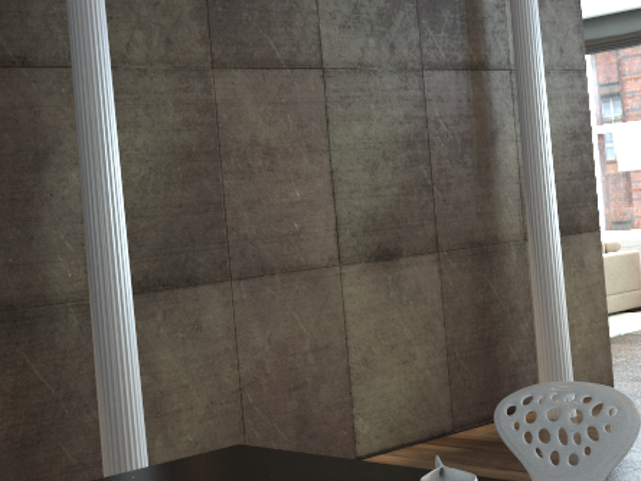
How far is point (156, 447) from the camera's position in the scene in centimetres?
569

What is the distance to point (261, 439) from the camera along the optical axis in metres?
6.11

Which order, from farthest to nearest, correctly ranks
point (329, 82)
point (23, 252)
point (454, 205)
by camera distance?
point (454, 205), point (329, 82), point (23, 252)

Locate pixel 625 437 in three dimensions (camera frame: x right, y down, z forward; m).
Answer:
(0.72, 0.46, 3.05)

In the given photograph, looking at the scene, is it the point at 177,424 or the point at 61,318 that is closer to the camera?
the point at 61,318

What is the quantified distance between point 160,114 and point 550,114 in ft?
9.59

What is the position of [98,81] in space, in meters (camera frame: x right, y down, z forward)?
(-0.91, -0.65, 5.19)

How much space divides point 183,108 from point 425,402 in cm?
217

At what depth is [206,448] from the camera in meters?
5.88

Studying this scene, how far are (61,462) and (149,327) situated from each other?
0.71 metres

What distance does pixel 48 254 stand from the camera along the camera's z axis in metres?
5.34

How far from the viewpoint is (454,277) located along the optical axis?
7107 mm

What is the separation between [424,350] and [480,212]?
0.91 m

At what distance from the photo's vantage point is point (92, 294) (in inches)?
206

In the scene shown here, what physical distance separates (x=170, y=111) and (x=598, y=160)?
8.61m

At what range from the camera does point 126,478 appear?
9.87ft

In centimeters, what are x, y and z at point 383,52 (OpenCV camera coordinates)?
(34, -100, 679)

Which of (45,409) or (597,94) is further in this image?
(597,94)

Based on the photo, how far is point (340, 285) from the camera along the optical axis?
21.3ft

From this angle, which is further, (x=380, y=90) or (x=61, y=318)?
(x=380, y=90)

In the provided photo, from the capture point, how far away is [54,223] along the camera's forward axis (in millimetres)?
5363

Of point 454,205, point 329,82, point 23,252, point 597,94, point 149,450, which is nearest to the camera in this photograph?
point 23,252

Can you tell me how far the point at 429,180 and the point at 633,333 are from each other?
4.44 meters
